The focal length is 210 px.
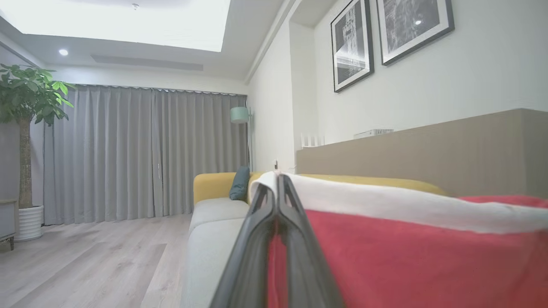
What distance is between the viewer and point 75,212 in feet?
9.68

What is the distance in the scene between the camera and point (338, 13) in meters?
1.70

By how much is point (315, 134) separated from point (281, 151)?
449mm

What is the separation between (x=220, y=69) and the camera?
11.371 feet

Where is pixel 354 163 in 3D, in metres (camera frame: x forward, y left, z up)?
(1.234, -0.471, 0.000)

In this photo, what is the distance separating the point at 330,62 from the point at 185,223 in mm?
2614

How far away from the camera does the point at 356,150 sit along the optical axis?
1.21m

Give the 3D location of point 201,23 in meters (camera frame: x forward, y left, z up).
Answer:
(2.377, 0.847, 1.614)

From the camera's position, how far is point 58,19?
6.780 feet

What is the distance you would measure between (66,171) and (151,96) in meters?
1.67

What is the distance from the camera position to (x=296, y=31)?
203.7 cm

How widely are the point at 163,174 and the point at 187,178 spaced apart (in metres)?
0.38

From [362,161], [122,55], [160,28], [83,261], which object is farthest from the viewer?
[122,55]

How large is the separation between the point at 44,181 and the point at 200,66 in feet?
9.28

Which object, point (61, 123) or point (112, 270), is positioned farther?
point (61, 123)

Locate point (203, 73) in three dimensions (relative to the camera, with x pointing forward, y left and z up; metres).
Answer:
(3.595, 1.221, 1.554)

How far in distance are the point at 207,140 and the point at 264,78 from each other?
1.53 meters

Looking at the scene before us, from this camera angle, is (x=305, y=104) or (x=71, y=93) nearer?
(x=305, y=104)

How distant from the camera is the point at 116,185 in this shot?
3.16 metres

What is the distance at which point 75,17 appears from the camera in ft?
6.86

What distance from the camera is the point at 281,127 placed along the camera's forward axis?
2.29m

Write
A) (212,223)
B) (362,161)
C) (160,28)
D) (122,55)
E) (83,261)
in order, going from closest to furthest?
1. (362,161)
2. (212,223)
3. (83,261)
4. (160,28)
5. (122,55)

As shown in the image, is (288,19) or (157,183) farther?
(157,183)
